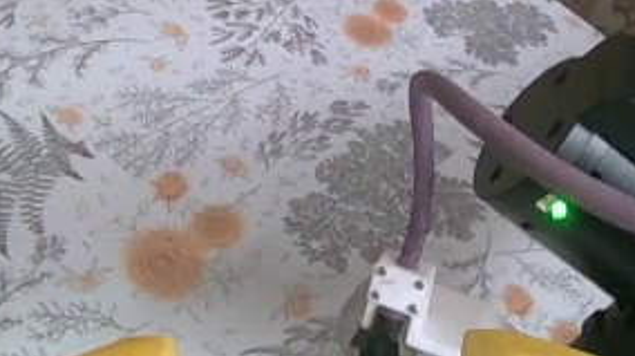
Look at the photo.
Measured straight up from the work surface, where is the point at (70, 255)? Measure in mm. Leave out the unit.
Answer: 0
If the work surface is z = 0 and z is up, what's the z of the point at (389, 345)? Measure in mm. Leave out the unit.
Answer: 147
